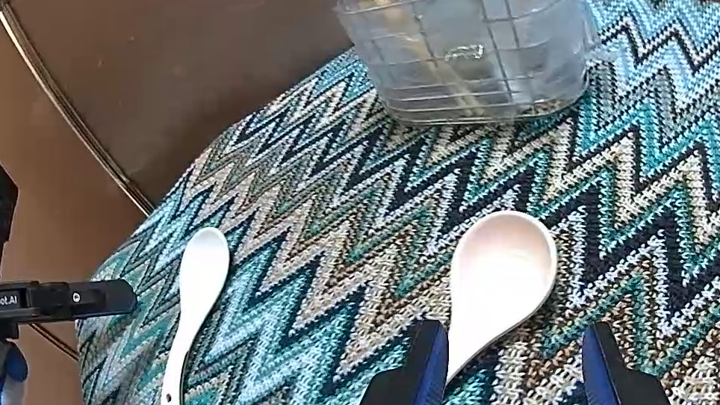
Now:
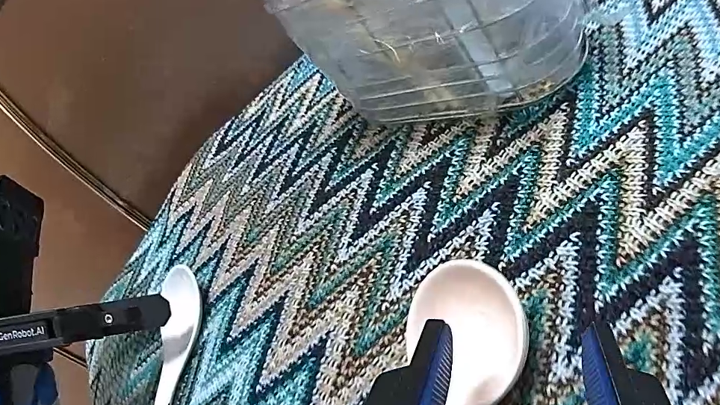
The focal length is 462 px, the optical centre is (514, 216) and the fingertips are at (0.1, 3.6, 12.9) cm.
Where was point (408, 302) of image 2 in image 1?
[445, 255]
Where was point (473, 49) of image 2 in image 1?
[507, 66]
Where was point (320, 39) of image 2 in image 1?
[378, 45]
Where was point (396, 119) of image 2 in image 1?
[425, 121]
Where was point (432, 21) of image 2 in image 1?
[478, 40]
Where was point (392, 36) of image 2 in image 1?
[441, 49]
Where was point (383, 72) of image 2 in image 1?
[426, 78]
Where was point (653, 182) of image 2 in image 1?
[640, 174]
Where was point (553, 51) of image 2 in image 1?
[565, 76]
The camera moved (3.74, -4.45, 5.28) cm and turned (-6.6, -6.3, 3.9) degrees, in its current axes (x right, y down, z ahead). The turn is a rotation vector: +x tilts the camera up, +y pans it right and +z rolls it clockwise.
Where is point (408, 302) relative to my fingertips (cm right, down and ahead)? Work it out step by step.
Match in image 1: (445, 255)
Lens distortion: small
Without the rotation = (445, 255) rotated by (6.6, 6.3, -3.9) degrees = (497, 204)
Shift in y = 204 - 302 = -98 px
Pixels from centre = 204 - 216 = -12 px
Depth = (focal length * move down - pixels from centre * move ahead) / shift = (462 * (-4.45) - (-12) * 5.28) / (-98) = (-2055.9 - (-63.36)) / (-98) = -1992.54 / (-98) = 20.3 cm
Right of the camera: about -4.8 cm
Down from the camera: about 3.9 cm
Offset = (right, down, depth) - fingertips = (-4.8, 3.9, 20.3) - (0.1, 3.6, 12.9) = (-4.9, 0.3, 7.4) cm
Between the fingers? no
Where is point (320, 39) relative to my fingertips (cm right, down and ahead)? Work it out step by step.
Match in image 1: (378, 45)
Lens distortion: too large to triangulate
Depth: about 20.1 cm
Right of the camera: about -9.6 cm
Down from the camera: about -8.7 cm
Offset = (right, down, depth) - fingertips = (-9.6, -8.7, 20.1) - (0.1, 3.6, 12.9) = (-9.7, -12.3, 7.2) cm
Between the fingers? no
